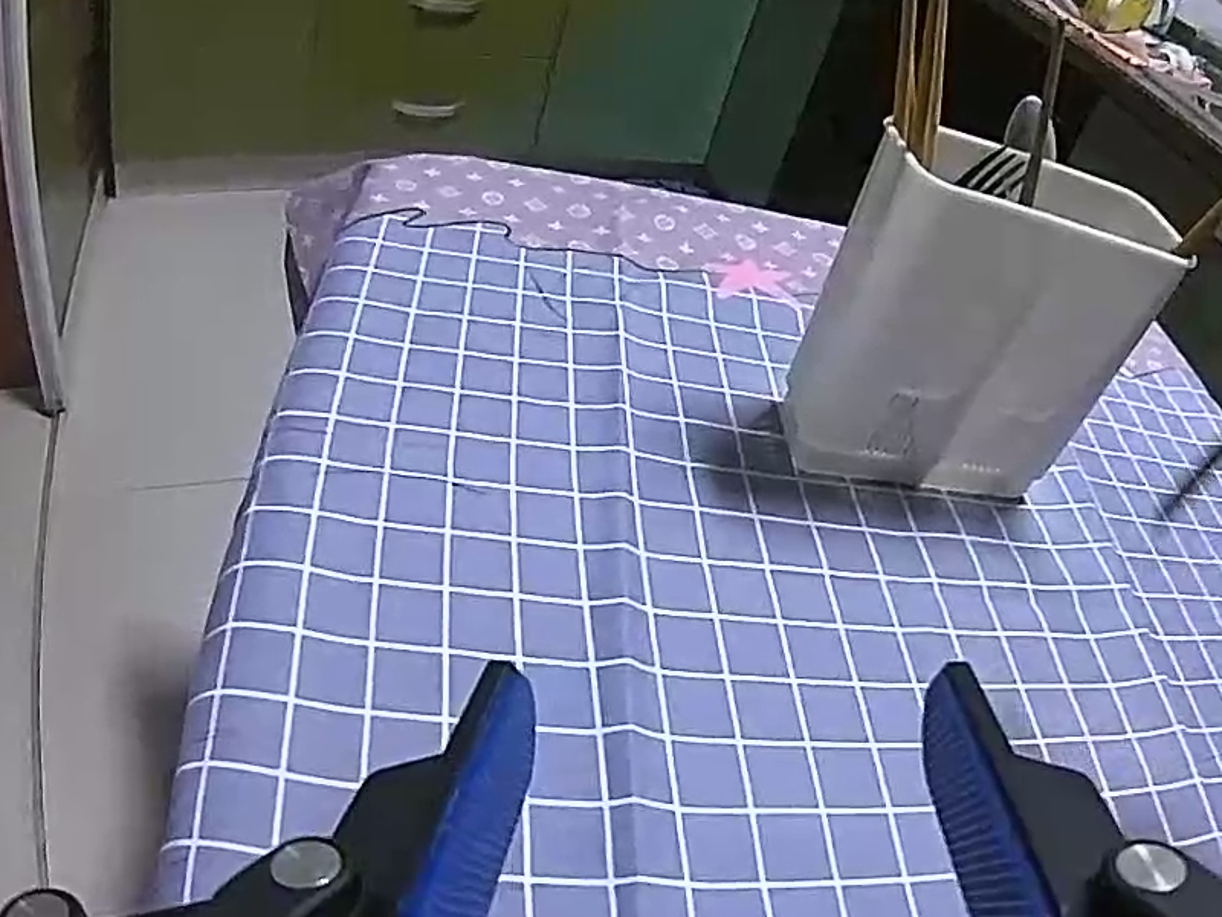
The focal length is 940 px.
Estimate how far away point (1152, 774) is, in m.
0.362
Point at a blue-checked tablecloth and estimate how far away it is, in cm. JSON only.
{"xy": [735, 602], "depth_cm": 36.8}
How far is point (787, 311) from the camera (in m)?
0.530
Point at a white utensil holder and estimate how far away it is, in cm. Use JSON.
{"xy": [964, 312], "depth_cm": 37.3}
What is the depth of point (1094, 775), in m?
0.355
